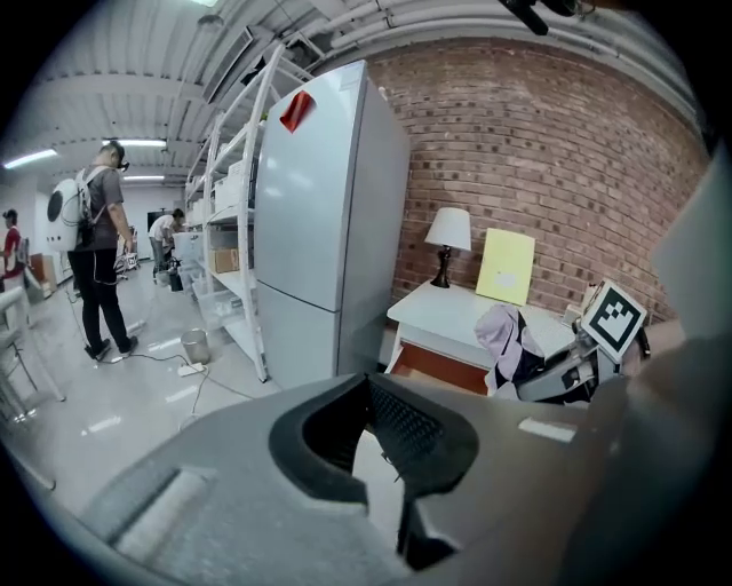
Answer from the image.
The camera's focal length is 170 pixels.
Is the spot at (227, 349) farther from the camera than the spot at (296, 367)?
Yep.
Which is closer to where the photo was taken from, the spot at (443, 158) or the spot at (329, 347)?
The spot at (329, 347).
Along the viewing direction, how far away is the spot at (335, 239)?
Approx. 18.1 inches.
